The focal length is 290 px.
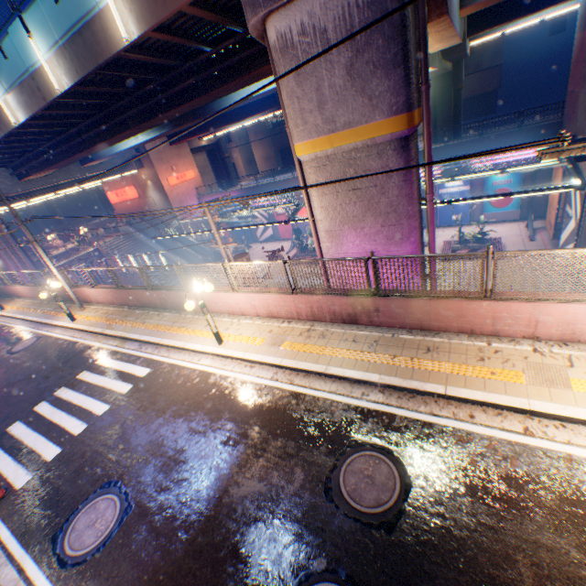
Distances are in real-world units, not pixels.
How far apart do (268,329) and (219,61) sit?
11.3m

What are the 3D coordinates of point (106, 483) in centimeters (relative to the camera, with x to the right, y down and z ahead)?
(-421, 431, 661)

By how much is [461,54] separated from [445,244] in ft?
44.1

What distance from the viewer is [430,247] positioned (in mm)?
9000

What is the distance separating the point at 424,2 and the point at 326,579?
35.7 feet

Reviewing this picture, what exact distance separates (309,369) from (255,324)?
325 centimetres

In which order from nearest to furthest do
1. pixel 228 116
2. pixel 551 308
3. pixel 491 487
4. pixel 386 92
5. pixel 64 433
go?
pixel 491 487 → pixel 551 308 → pixel 386 92 → pixel 64 433 → pixel 228 116

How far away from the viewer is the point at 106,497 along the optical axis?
632 centimetres

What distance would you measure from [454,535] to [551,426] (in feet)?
8.77

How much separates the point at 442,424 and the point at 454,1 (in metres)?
13.4

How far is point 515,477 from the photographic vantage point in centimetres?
471

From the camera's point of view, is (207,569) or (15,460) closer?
(207,569)

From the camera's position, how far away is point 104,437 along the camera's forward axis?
7.88 meters

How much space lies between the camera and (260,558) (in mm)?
4676

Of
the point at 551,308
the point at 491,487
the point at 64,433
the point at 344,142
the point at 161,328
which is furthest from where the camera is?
the point at 161,328

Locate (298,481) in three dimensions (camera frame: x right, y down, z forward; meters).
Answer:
(0.11, 3.57, 5.55)

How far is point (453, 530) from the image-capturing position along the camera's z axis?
14.3ft

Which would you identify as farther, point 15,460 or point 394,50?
point 15,460

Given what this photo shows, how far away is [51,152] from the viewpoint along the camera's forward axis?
20.7 metres

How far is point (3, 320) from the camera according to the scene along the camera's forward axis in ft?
64.3

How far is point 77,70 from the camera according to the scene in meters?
11.4

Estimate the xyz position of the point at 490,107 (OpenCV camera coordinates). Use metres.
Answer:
(28.81, -27.07, 42.78)

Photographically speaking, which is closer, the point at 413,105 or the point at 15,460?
the point at 413,105
